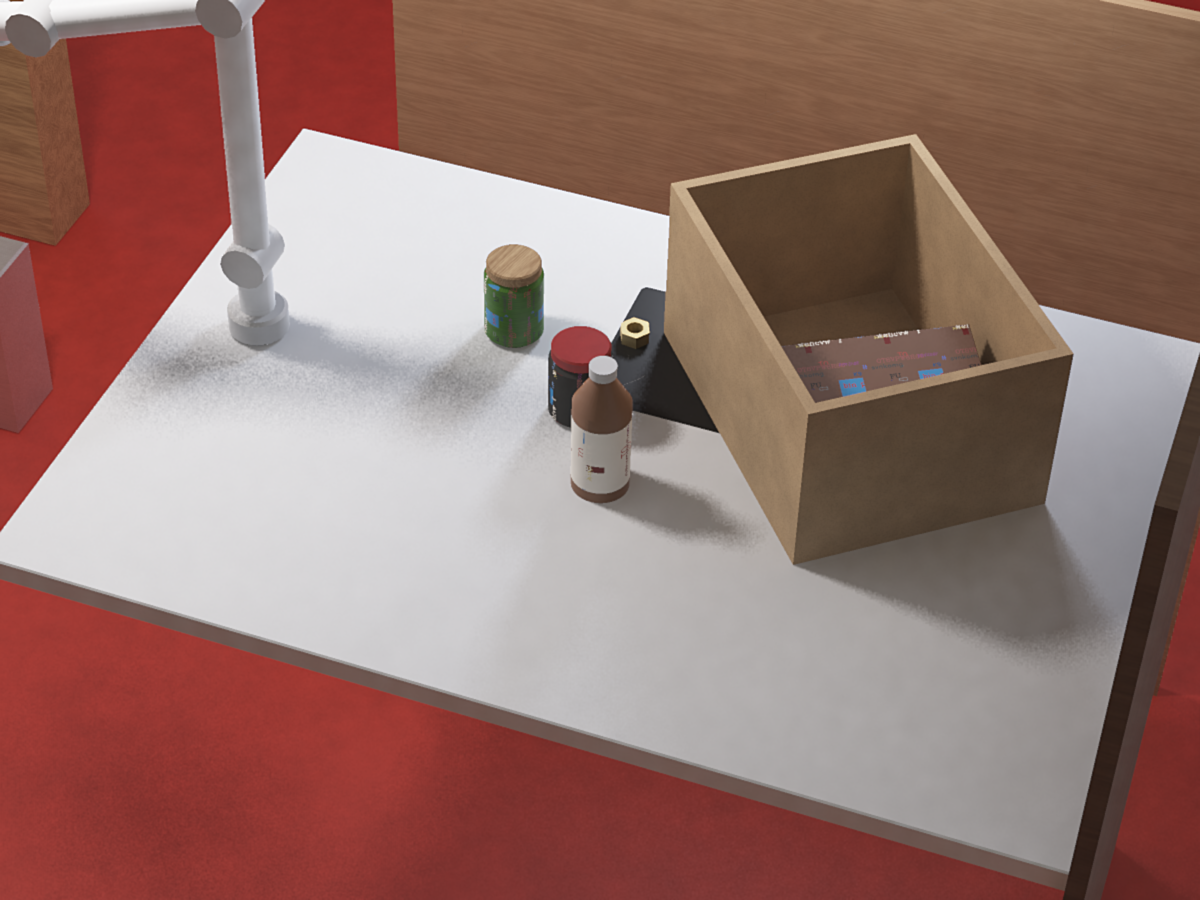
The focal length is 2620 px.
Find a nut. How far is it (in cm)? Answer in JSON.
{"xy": [634, 333], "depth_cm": 304.8}
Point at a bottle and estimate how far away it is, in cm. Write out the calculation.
Position in the image: (601, 435)
Endpoints: (571, 428), (631, 430)
Size in the image = √((631 − 571)² + (430 − 428)²) = 60 px
True size ≈ 6.4 cm
Depth = focal length × true size ÷ size in the image = 2620 × 6.4 ÷ 60 = 279.5 cm
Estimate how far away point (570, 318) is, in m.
3.092
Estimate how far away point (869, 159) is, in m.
2.985
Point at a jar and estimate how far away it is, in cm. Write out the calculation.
Position in the image: (513, 296)
Endpoints: (513, 244), (513, 347)
Size in the image = 347 − 244 = 103 px
True size ≈ 12.0 cm
Depth = focal length × true size ÷ size in the image = 2620 × 12.0 ÷ 103 = 305.2 cm
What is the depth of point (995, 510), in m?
2.859
